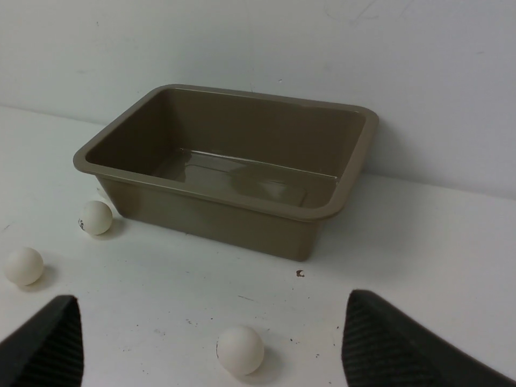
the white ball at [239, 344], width Measured across, the white ball at [239, 344] comes to 4.0 cm.
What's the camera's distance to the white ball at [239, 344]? Along the camera's viewing axis, the white ball at [239, 344] is 40.0 cm out.
